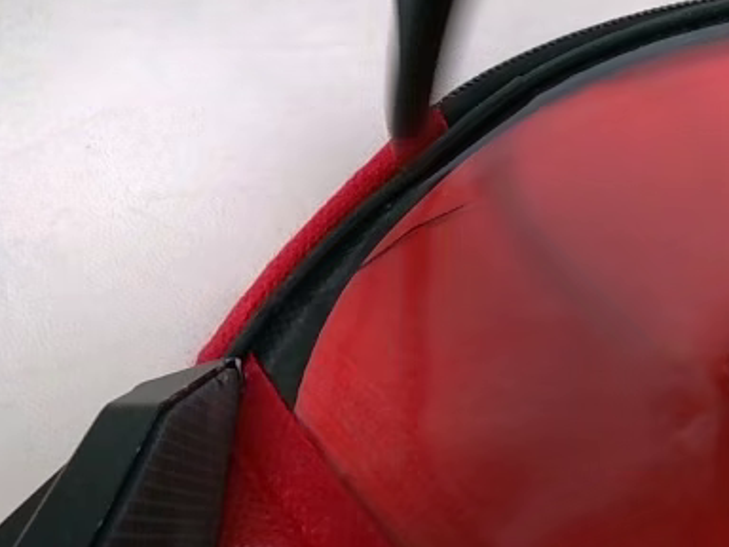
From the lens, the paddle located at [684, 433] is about 97 millimetres away.
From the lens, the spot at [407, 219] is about 111 millimetres away.
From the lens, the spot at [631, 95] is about 119 millimetres away.
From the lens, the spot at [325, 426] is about 98 millimetres away.
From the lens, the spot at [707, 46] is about 124 millimetres away.
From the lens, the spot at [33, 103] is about 142 millimetres away.
